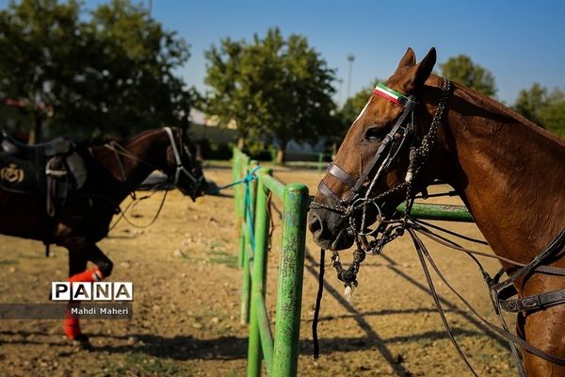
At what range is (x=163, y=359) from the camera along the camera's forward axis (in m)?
4.21

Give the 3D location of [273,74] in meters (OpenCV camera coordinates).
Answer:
(-0.77, -9.72, 40.06)

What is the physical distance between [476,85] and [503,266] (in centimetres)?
4673

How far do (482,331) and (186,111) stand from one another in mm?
4397

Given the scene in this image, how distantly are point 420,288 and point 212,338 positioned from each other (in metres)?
3.10

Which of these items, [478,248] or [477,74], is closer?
[478,248]

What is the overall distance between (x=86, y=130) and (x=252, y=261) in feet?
97.4

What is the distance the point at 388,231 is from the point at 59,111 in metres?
29.6

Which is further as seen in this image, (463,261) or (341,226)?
(463,261)

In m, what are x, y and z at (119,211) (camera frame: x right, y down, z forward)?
(-1.77, 0.25, 5.07)

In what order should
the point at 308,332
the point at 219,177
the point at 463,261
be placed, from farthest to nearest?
the point at 219,177
the point at 463,261
the point at 308,332

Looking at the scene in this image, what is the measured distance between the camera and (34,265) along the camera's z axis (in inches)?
259

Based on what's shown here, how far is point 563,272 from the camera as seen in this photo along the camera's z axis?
5.67ft

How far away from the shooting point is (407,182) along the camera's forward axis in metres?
1.93

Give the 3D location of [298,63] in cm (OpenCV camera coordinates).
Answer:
(155, -1171, 4388)

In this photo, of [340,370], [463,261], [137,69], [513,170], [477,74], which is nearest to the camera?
[513,170]

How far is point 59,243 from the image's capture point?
471cm

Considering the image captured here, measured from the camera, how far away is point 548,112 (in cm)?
3784

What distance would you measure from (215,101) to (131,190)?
35528mm

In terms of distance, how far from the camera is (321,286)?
2.16 m

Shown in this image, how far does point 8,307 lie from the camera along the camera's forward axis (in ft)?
16.4

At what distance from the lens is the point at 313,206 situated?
1956 millimetres

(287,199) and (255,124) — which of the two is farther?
(255,124)
